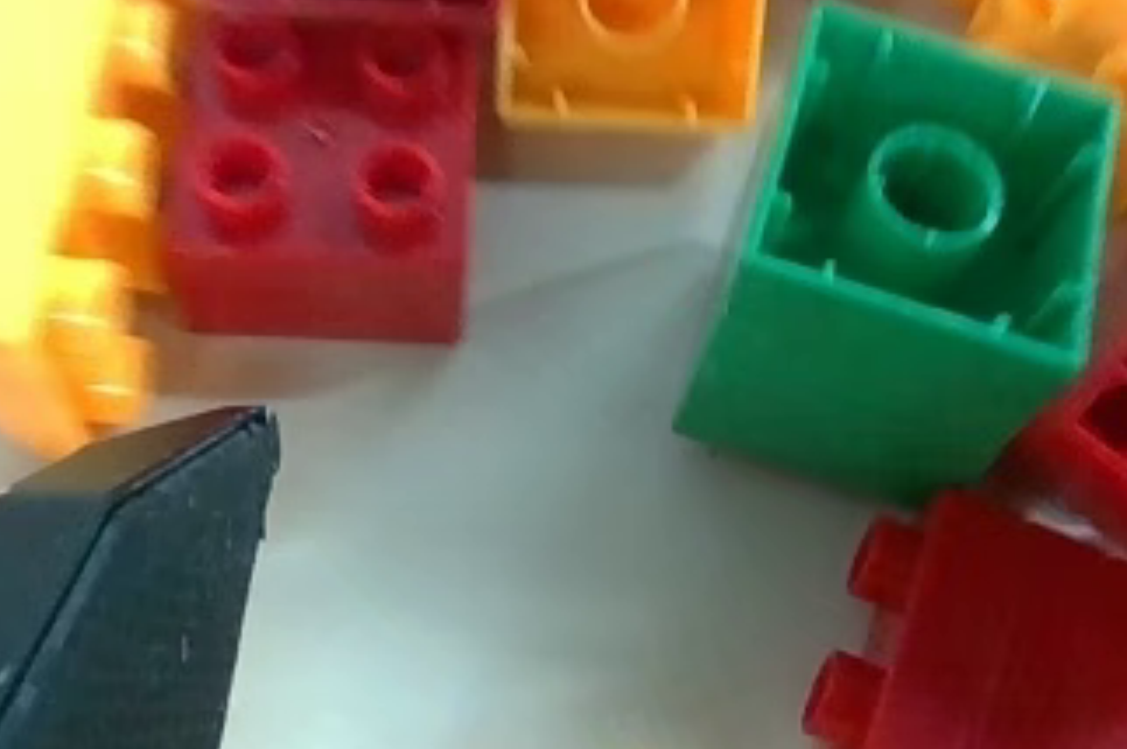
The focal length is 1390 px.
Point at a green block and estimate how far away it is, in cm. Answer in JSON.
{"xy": [918, 257], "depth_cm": 12.3}
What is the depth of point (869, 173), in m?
0.127
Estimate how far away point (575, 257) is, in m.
0.153
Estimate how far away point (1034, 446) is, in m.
0.133
